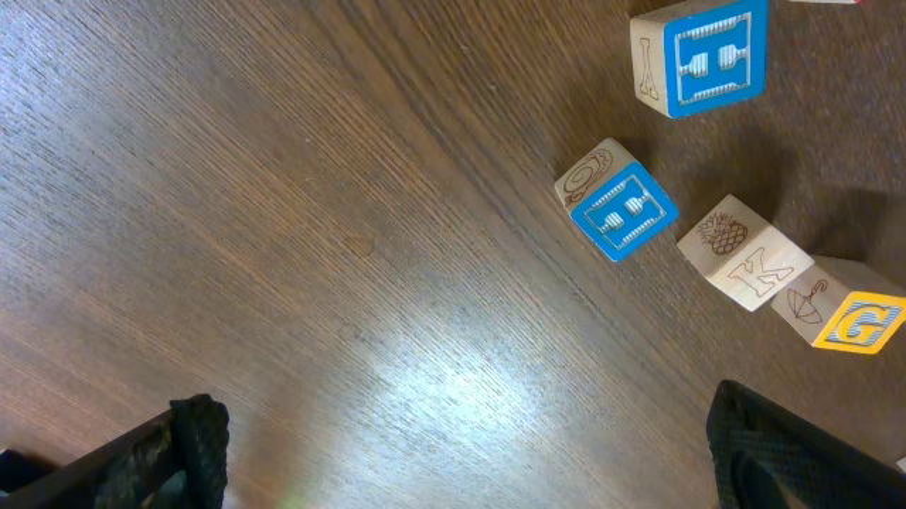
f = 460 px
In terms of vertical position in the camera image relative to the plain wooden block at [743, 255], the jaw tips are further down.
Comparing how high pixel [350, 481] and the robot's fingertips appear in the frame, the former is lower.
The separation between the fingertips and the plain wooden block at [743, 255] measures 5.5 inches.
